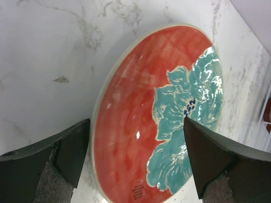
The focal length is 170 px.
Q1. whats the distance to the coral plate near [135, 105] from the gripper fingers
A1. 2.3 centimetres.

